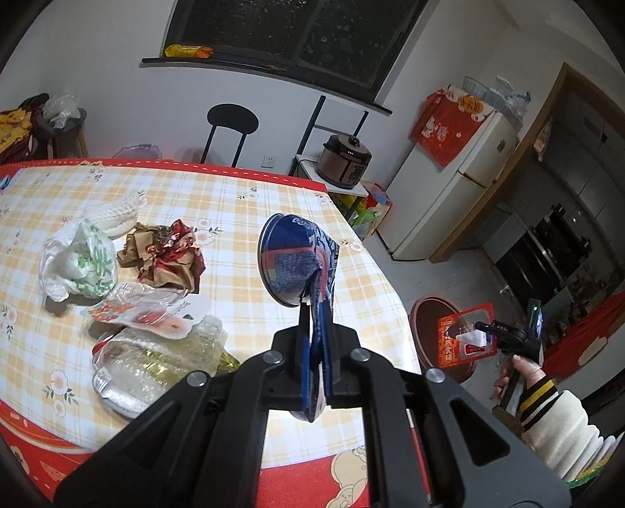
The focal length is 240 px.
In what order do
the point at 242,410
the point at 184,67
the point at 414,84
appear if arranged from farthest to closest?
the point at 414,84 > the point at 184,67 > the point at 242,410

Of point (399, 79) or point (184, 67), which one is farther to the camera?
point (399, 79)

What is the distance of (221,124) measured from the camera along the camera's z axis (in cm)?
89.3

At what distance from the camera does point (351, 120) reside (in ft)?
4.64

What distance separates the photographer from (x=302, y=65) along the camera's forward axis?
1136mm

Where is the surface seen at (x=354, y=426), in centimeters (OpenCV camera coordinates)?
(6.0, 25.4, 27.6)

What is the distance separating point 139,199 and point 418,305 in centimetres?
69.1

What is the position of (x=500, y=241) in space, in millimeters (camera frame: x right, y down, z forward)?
(2470, -124, 2456)

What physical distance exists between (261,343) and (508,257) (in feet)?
10.88

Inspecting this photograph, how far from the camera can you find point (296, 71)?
1.12m

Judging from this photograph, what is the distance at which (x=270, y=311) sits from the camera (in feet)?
1.20

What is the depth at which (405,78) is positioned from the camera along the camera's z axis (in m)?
1.23

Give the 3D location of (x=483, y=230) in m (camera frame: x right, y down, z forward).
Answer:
(1.994, -0.234, 2.309)

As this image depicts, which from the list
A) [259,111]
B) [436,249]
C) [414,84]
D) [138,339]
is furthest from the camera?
[436,249]

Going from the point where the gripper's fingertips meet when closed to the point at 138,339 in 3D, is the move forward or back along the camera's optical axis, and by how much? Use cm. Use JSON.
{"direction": "forward", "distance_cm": 3.7}

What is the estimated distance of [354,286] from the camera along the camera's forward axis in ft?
1.47

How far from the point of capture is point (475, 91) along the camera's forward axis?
3.448ft

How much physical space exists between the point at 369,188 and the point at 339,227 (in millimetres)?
1410

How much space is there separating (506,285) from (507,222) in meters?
0.82

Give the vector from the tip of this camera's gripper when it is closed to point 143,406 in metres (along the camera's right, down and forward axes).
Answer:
(-0.147, 0.100, 0.005)

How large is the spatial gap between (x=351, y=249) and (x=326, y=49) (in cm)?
135.5

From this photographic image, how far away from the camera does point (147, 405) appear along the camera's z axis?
0.14 metres

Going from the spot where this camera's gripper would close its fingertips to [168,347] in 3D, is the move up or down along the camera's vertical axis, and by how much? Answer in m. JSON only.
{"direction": "down", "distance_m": 0.054}

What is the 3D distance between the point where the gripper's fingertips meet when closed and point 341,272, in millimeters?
342

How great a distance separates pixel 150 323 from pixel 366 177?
1.90 metres

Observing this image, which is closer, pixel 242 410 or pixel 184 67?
pixel 242 410

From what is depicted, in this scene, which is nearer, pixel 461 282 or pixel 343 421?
pixel 343 421
